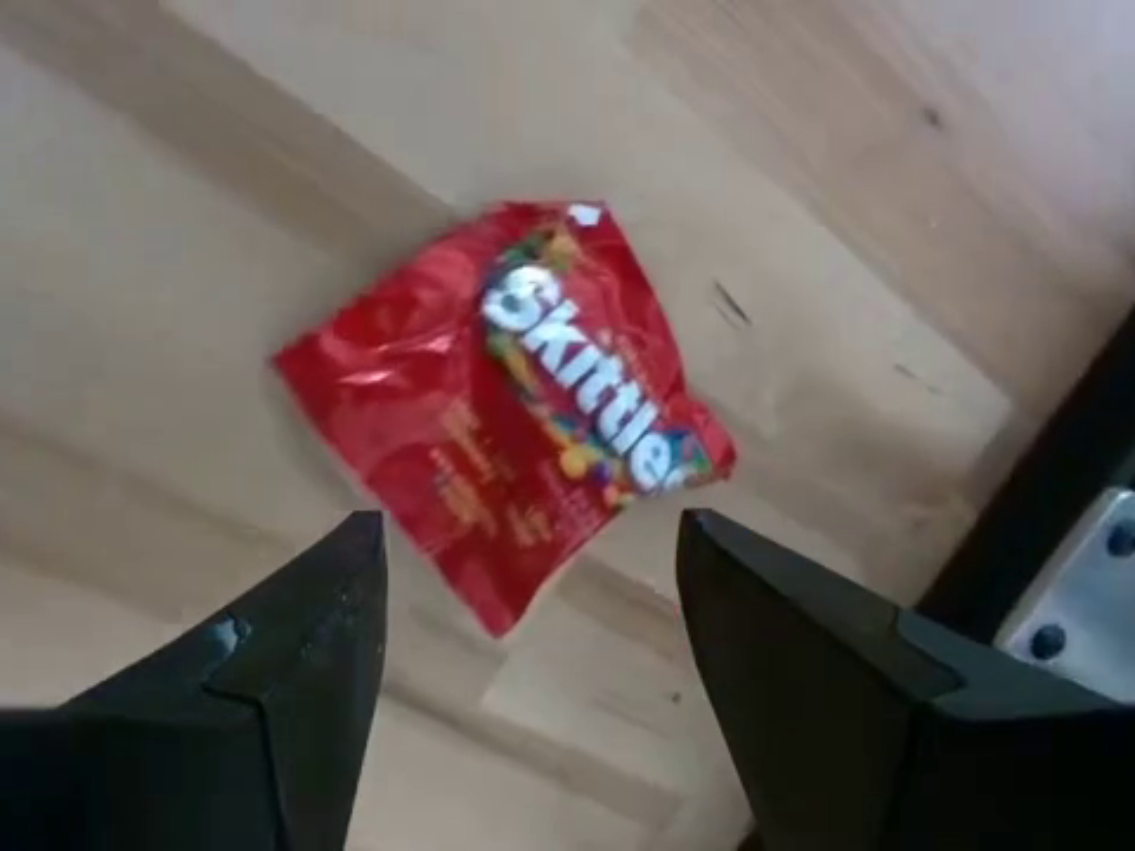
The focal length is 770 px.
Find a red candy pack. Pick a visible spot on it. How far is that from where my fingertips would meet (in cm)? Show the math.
Where the fingertips would meet: at (554, 550), depth: about 10.9 cm
Red candy pack: at (488, 381), depth: about 14.4 cm
Forward = object depth - fingertip depth = 14.4 - 10.9 = 3.5 cm
Right of the fingertips: about -0.9 cm
Down from the fingertips: about -2.5 cm
Total distance = sqrt(forward^2 + right^2 + down^2) = sqrt(3.5^2 + (-0.9)^2 + (-2.5)^2) = 4.4 cm
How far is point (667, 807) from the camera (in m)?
0.20
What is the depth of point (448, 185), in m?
0.15
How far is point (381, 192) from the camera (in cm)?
14.4
